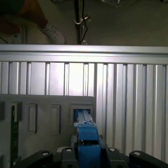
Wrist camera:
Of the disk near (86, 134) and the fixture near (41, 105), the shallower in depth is the disk.
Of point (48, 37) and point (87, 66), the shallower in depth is point (87, 66).
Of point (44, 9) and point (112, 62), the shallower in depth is point (112, 62).
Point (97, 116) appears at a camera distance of 27.9 centimetres.
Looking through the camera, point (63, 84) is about 27.8 centimetres away.
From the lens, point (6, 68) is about 27.4 centimetres away.
